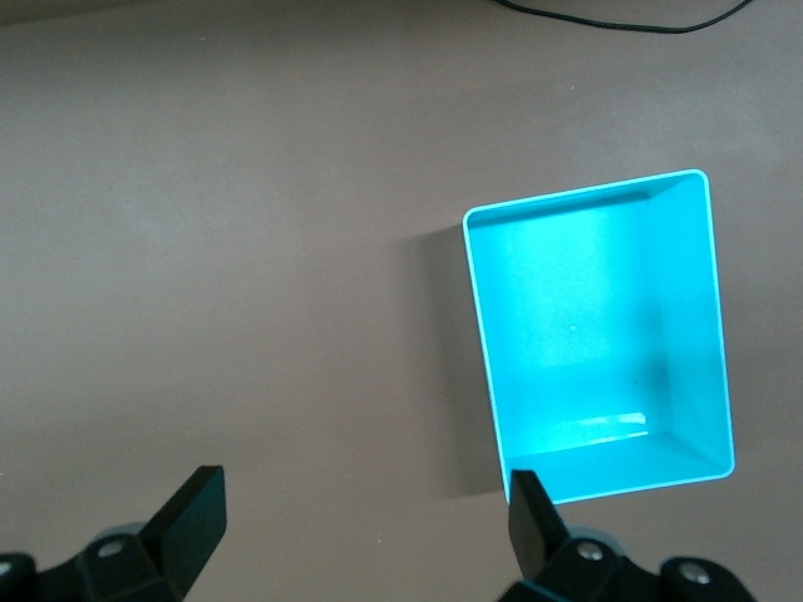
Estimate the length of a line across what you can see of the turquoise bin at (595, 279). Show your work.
Physical span ≈ 25.0 cm
Edge pixels: (484, 358), (720, 321)
Span in pixels = √((720 − 484)² + (358 − 321)²) = 239 px
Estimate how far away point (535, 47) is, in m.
0.540
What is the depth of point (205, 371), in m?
0.596
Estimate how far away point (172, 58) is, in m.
0.548
